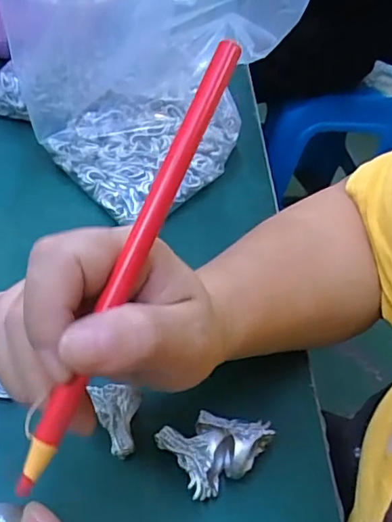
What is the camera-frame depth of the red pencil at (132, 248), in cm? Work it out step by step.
Edges: (233, 41), (19, 497)
Physical size across the view ≈ 17.3 cm
Apparent size = √((233 - 19)² + (497 - 41)²) = 504 px
Focal length ≈ 520 px
Depth = focal length · physical size / apparent size = 520 · 17.3 / 504 = 17.8 cm
